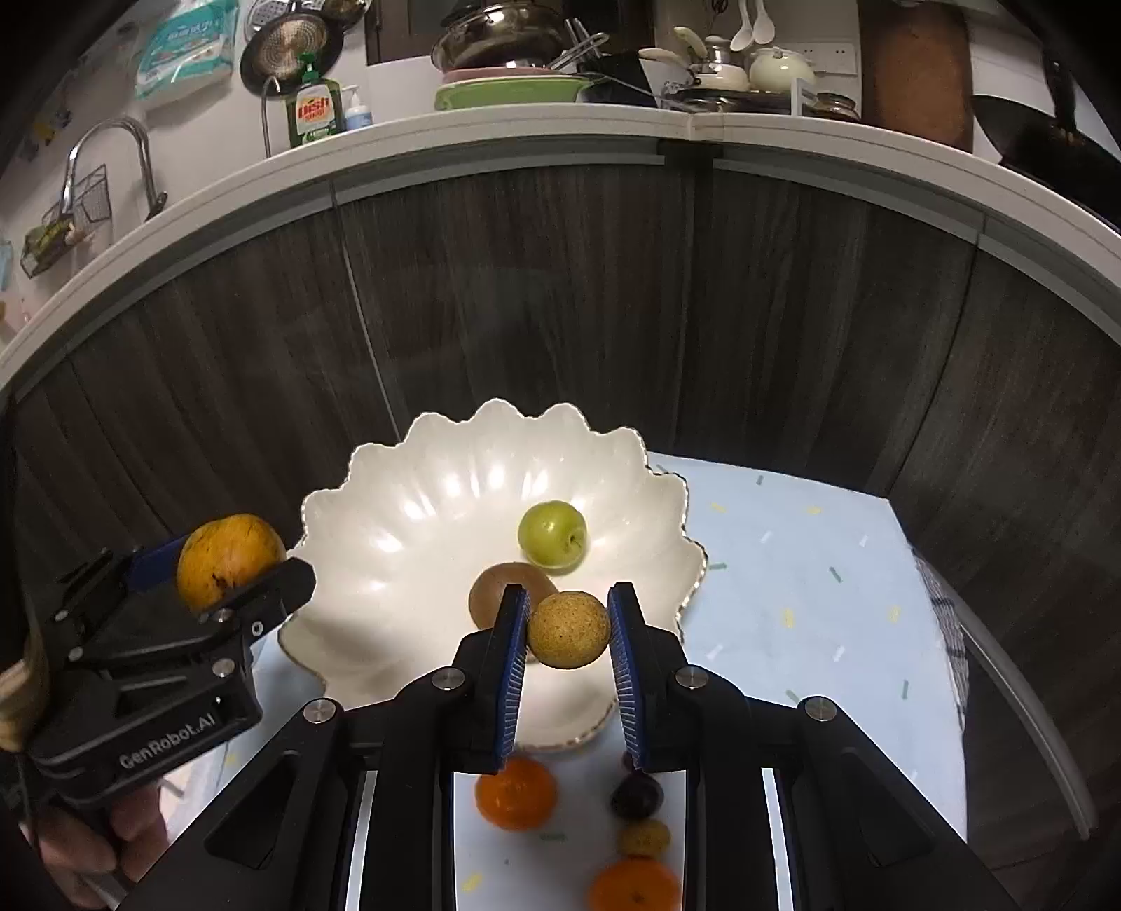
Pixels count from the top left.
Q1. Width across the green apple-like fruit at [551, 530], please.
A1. approx. 0.048 m

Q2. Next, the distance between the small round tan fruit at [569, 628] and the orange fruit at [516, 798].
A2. approx. 0.150 m

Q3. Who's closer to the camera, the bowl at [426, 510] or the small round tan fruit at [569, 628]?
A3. the small round tan fruit

